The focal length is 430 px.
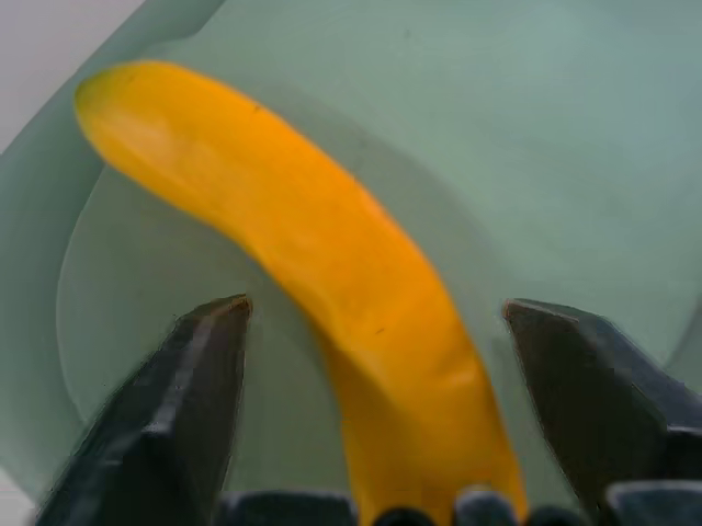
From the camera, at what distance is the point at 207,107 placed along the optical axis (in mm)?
104

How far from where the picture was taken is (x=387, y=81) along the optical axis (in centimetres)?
14.0

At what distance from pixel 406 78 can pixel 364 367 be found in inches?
3.88

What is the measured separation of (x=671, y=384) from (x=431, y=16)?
0.439 feet

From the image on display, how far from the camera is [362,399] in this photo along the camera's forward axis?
3.54 inches

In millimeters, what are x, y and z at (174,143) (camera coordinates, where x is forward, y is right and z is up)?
(103, -41, 29)

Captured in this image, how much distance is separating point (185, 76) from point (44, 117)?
5.6cm

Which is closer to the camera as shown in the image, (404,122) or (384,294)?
(384,294)

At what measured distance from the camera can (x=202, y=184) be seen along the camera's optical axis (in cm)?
10.1

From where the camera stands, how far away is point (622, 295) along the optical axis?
121 millimetres

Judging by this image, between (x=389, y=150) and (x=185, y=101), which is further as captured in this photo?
(x=389, y=150)

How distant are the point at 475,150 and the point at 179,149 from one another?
8.6 cm

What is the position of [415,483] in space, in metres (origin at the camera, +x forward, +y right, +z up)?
(0.084, 0.014, -0.043)

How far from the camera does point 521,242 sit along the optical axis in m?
0.124

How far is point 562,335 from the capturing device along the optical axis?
8.0 cm

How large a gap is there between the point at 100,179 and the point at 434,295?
0.100m

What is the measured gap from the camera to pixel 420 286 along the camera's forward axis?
90mm

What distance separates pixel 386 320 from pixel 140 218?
77mm

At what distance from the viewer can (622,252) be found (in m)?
0.124

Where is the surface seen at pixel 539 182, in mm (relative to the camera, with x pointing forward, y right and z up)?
(130, 58, 24)
